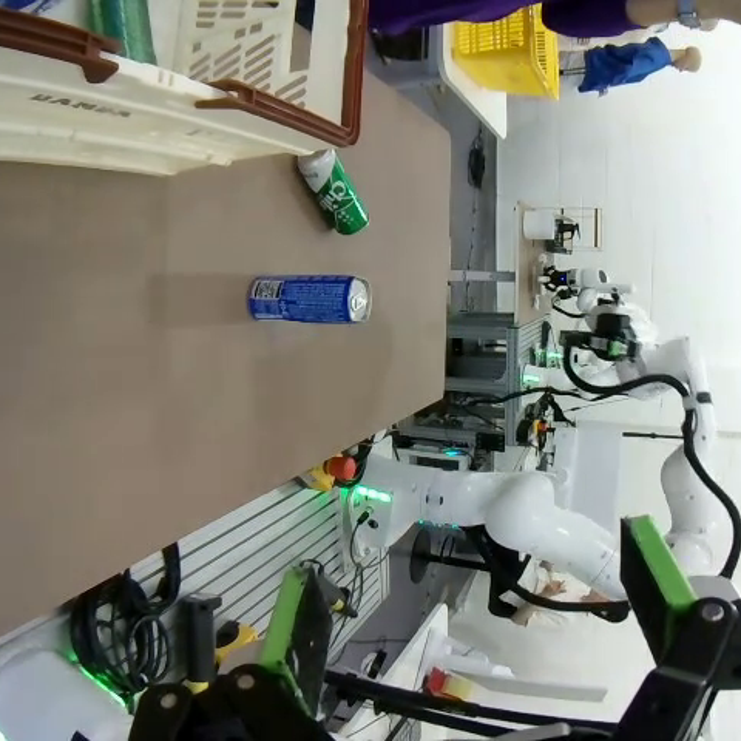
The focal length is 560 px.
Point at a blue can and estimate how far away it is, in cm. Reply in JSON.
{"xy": [311, 297], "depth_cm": 56.9}
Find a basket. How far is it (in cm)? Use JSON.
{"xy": [182, 93], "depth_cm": 23.6}
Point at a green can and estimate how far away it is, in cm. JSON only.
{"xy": [334, 190], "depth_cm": 67.5}
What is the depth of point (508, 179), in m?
4.353
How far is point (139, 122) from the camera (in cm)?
28.1
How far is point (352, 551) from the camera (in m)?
1.121
